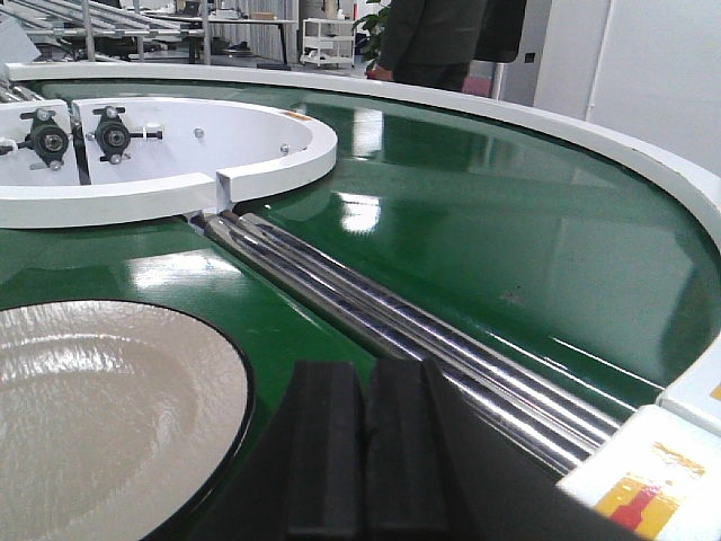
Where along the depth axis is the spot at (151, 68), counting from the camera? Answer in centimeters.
152.8cm.
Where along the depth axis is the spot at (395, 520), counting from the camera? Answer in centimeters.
7.4cm.
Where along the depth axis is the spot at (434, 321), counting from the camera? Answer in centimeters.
45.8cm.
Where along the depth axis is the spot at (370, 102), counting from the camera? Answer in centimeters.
139.3cm.
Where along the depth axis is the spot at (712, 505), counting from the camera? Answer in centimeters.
25.0cm.
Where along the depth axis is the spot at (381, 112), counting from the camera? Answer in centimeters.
128.1cm.
